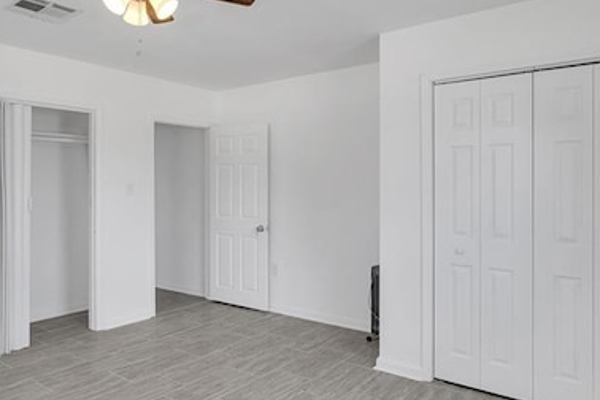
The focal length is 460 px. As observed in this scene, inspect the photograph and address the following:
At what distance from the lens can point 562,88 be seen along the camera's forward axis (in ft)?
9.48

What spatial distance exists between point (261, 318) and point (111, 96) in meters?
2.77

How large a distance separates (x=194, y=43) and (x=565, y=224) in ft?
9.75

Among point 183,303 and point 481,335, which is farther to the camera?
point 183,303

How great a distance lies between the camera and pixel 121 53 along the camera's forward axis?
13.0 ft

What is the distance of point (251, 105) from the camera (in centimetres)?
537

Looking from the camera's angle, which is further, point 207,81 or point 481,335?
point 207,81

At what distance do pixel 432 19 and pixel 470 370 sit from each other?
2434mm

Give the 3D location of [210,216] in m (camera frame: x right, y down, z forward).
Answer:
(-1.11, 0.20, 5.63)

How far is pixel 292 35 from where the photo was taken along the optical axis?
3576mm

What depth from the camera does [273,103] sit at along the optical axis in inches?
204

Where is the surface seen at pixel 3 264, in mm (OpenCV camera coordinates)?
(-2499, 539, 3803)

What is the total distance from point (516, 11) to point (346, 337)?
3.02 meters

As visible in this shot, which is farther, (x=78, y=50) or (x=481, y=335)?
(x=78, y=50)

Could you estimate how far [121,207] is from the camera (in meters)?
4.61

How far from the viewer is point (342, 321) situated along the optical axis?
4.77 meters

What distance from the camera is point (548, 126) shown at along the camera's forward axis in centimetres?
294

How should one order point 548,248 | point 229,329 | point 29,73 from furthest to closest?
point 229,329, point 29,73, point 548,248

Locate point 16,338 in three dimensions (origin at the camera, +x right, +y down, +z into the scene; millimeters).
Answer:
(-2428, 1184, 3886)

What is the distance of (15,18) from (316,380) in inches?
132

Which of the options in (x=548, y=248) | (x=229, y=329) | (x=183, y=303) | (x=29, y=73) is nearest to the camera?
(x=548, y=248)

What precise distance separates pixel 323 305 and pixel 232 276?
1.19 meters

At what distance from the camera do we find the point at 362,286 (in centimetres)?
465
